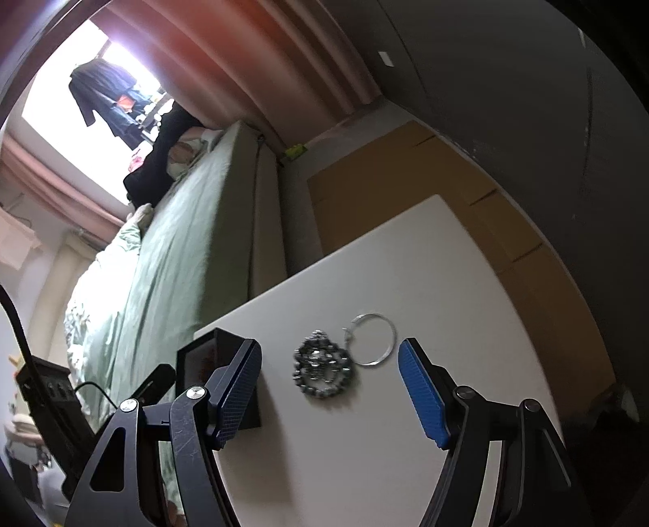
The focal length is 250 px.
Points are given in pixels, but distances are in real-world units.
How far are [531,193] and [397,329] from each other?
642mm

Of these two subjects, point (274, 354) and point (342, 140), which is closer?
point (274, 354)

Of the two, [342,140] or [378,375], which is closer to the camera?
[378,375]

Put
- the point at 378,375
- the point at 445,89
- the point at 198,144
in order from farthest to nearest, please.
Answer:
the point at 198,144 → the point at 445,89 → the point at 378,375

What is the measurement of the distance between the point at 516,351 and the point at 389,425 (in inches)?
4.68

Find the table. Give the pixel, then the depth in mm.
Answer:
(405,251), 250 mm

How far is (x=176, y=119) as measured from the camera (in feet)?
4.003

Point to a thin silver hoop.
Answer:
(373, 339)

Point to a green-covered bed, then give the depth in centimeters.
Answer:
(182, 243), 69.0 centimeters

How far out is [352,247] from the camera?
293mm

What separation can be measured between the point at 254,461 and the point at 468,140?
1.045 metres

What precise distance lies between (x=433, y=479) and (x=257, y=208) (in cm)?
95.2

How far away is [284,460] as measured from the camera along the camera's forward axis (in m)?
0.211

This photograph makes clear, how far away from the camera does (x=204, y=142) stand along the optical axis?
1.395 m

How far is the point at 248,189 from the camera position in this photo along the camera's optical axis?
924 millimetres

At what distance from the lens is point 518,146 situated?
1.476 ft

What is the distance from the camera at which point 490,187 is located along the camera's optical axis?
69.0cm

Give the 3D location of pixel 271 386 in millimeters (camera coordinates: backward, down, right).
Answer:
(-265, 121, -65)

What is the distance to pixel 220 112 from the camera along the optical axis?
4.094 feet

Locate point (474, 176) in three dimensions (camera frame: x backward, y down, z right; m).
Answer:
(-0.742, -0.367, 0.519)
